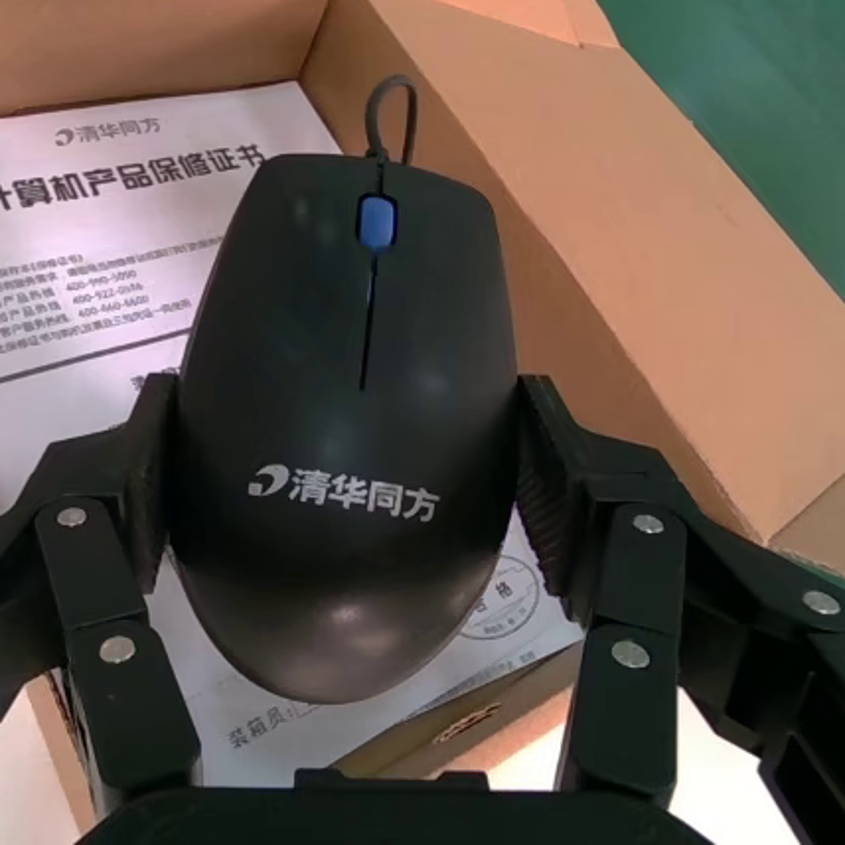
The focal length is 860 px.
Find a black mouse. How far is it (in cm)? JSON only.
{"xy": [340, 480], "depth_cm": 12.7}
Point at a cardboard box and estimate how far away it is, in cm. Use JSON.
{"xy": [699, 342], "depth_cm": 27.4}
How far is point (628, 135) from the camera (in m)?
0.36
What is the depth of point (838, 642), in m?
0.09
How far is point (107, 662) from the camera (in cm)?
8.8
